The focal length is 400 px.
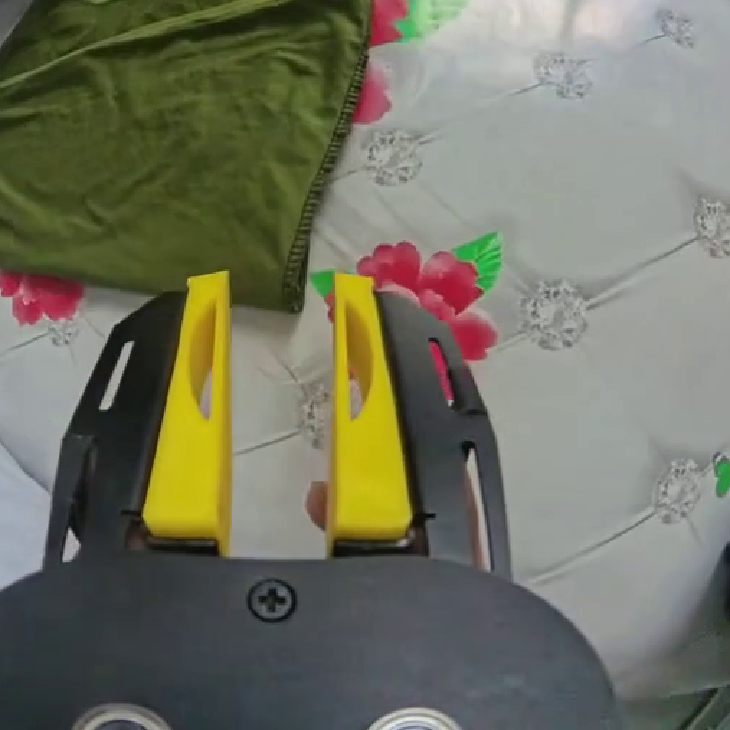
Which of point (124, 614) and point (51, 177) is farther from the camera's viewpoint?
point (51, 177)

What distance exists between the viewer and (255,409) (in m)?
0.247

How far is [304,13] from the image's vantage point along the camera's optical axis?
23.5 centimetres

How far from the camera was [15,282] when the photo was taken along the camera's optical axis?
276mm

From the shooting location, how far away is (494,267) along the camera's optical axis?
0.763ft

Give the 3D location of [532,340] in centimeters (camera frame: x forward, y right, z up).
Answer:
(23.1, 9.7, 1.1)

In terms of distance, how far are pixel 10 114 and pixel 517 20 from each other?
0.519 meters

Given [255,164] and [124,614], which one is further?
[255,164]

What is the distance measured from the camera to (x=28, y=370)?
0.884 feet

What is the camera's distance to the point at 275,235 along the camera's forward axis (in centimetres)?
23.7

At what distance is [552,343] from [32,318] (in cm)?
40.1

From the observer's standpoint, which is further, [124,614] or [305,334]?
[305,334]

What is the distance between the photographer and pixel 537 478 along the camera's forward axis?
0.757ft

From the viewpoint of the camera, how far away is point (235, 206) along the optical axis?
24.5 cm

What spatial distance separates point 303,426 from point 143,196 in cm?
20.9

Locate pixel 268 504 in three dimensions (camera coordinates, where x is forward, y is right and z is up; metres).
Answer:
(0.246, -0.057, -0.089)

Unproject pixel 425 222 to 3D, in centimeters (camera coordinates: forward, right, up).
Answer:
(23.6, 3.9, 8.4)

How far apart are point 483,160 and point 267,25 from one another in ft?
0.669

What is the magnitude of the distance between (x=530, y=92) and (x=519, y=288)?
0.135 meters

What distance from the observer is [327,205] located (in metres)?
0.242

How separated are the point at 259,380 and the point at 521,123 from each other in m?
0.237
